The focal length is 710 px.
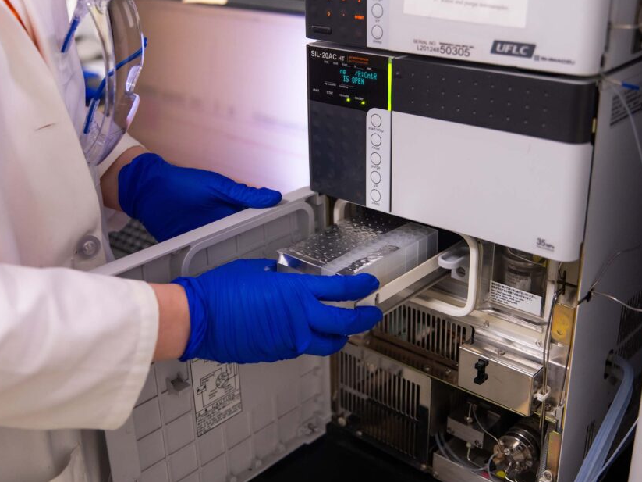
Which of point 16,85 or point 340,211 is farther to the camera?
point 340,211

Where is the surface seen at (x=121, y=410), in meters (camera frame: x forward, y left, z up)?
(0.84, 0.24, -0.20)

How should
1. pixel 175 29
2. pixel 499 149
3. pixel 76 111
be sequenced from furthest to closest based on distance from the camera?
pixel 175 29 → pixel 76 111 → pixel 499 149

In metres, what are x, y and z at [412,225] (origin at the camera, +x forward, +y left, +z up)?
(1.07, -0.14, 0.02)

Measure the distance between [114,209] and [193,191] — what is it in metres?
0.26

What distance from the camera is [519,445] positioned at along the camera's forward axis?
1034mm

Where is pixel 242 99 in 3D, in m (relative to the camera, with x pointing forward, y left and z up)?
(1.57, 0.17, 0.31)

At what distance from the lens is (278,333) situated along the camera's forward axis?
93 centimetres

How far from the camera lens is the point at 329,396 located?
4.21ft

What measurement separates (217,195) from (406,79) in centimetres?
41

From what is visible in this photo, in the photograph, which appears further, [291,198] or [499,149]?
[291,198]

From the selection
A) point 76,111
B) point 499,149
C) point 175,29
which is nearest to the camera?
point 499,149

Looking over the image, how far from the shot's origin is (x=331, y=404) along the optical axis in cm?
129

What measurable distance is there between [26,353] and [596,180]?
0.66 metres

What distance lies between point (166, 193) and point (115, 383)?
1.61 feet

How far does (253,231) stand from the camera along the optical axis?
106cm

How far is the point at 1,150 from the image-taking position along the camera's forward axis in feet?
2.90

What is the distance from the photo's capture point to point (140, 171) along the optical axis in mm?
1287

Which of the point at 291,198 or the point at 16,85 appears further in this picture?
the point at 291,198

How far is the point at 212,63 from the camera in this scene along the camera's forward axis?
162 cm

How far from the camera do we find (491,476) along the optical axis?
110 cm

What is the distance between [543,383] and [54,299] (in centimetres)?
63

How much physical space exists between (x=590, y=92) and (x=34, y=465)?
0.81 metres
